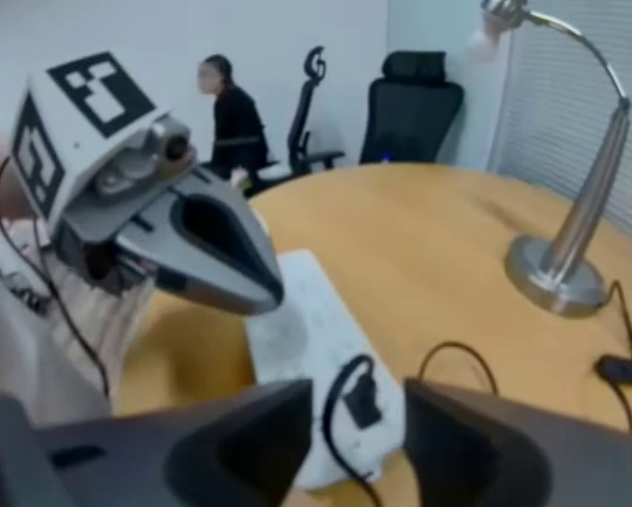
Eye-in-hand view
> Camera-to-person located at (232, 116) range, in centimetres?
126.0
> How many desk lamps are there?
There is one desk lamp.
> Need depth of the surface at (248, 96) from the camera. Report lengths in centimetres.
130.9
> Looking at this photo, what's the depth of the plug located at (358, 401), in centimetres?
14.3
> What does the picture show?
A wooden table holds a white power strip with a black plug and a silver desk lamp, with a handheld gripper bearing black-and-white markers at the left, and a seated person in black and office chairs in the background.
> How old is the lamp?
I can't tell the lamp's age from this photo.
